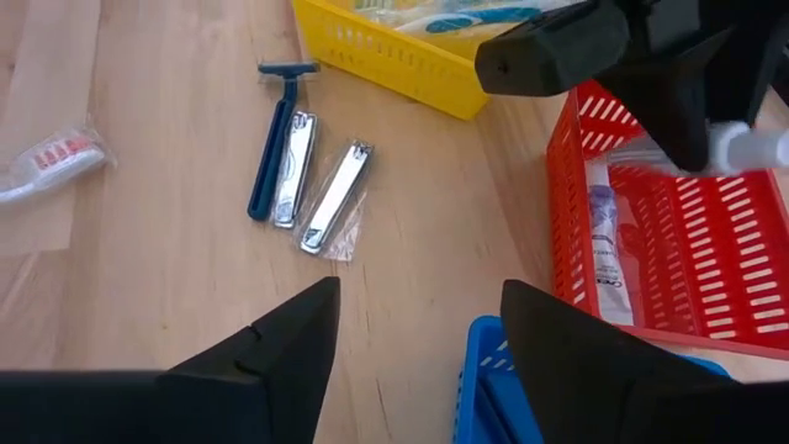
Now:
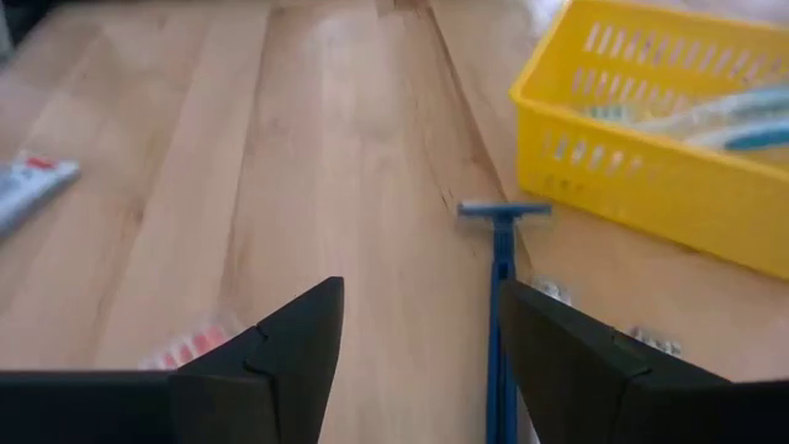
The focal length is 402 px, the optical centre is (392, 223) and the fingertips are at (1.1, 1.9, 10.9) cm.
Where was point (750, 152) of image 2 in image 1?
[442, 34]
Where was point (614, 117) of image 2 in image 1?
[377, 6]
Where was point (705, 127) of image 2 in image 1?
[426, 15]
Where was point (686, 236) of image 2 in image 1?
[407, 90]
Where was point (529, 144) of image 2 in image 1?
[309, 25]
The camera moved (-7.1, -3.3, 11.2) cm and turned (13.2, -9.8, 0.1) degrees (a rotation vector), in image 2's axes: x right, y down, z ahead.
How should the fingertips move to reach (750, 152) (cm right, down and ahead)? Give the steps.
Same point in image 1: (442, 34)
Lens distortion: small
Corrected for the turn = (442, 34) rotated by (-13.2, 9.8, -0.1) degrees = (507, 133)
Disparity in x = 507 - 750 = -243 px
Pixels from centre = 507 - 392 = 115 px
Depth = (focal length * move right - pixels from centre * move ahead) / disparity = (402 * (-7.1) - 115 * 11.2) / (-243) = (-2854.2 - 1288) / (-243) = -4142.2 / (-243) = 17.0 cm
Right of the camera ~ 15.4 cm
Down from the camera ~ -3.1 cm
Offset = (right, down, depth) - fingertips = (15.4, -3.1, 17.0) - (1.1, 1.9, 10.9) = (14.3, -5.0, 6.1) cm
If I closed now, would that point be between the fingertips? no
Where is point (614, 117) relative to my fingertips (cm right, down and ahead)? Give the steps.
Same point in image 1: (377, 6)
Lens distortion: small
Corrected for the turn = (377, 6) rotated by (-13.2, 9.8, -0.1) degrees = (444, 113)
Disparity in x = 444 - 614 = -170 px
Pixels from centre = 444 - 392 = 52 px
Depth = (focal length * move right - pixels from centre * move ahead) / disparity = (402 * (-7.1) - 52 * 11.2) / (-170) = (-2854.2 - 582.4) / (-170) = -3436.6 / (-170) = 20.2 cm
Right of the camera ~ 11.3 cm
Down from the camera ~ -5.4 cm
Offset = (right, down, depth) - fingertips = (11.3, -5.4, 20.2) - (1.1, 1.9, 10.9) = (10.2, -7.3, 9.3) cm
If I closed now, would that point be between the fingertips? no
